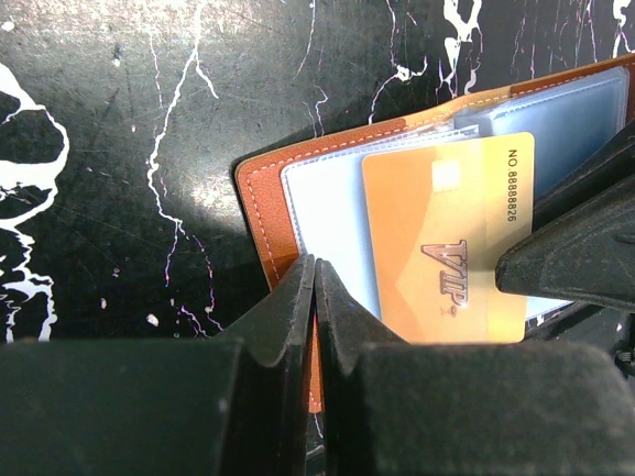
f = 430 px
I need the distance between the fingertips and the yellow card at column 450, row 205. Round it.

2 in

hmm, the brown card holder at column 256, row 174... left of my hand or right?
1: right
2: left

2: left

How much distance separates the camera from the brown card holder at column 256, row 174?
1: 10 in
2: 20 in
3: 5 in
4: 3 in

3: 5 in

